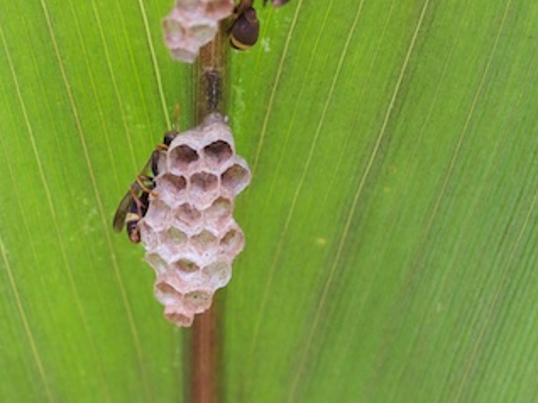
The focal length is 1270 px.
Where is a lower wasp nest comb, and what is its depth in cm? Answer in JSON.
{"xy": [195, 217], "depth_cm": 10.4}
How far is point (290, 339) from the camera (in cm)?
11.7
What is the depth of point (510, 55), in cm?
11.3
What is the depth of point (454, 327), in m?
0.12
